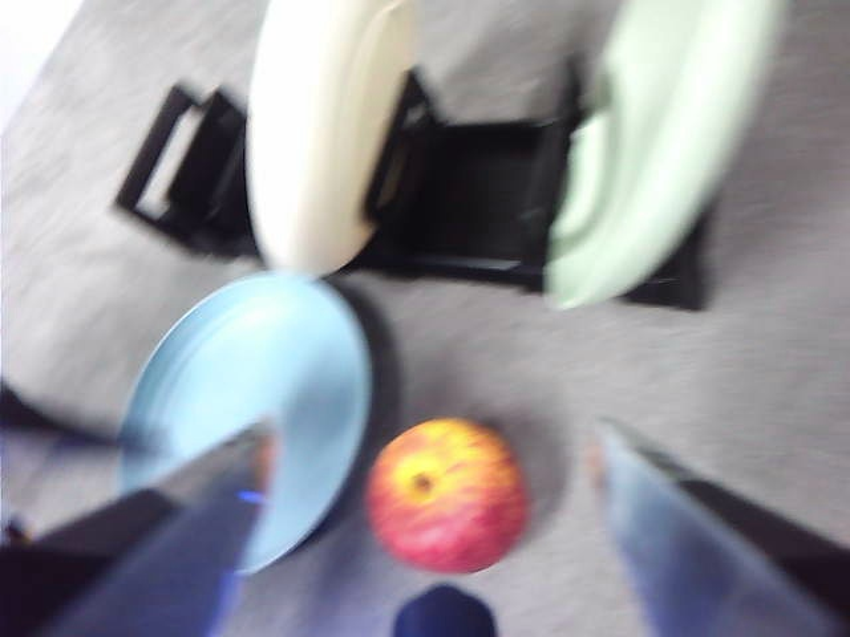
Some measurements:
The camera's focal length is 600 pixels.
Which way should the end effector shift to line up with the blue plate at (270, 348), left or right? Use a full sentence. Measured against the claw, the blue plate at (270, 348) lies left.
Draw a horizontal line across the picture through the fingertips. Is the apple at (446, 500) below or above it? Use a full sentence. In the picture, the apple at (446, 500) is below the fingertips.
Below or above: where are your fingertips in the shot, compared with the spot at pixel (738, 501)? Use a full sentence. In the shot, the fingertips are above the spot at pixel (738, 501).
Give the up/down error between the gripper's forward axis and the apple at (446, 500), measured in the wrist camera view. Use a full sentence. In the gripper frame, the vertical correction needed to align with the apple at (446, 500) is 99 millimeters down.
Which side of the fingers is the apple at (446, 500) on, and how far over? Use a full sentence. The lateral offset of the apple at (446, 500) from the gripper fingertips is 5 millimeters right.
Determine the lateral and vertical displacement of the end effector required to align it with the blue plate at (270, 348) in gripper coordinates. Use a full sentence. To center the blue plate at (270, 348) on the tool axis, the gripper moves 116 millimeters left and 102 millimeters down.
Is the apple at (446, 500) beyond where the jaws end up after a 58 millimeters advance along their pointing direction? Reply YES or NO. YES
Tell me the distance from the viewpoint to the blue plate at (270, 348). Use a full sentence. Measured from the camera, the blue plate at (270, 348) is 424 millimeters away.
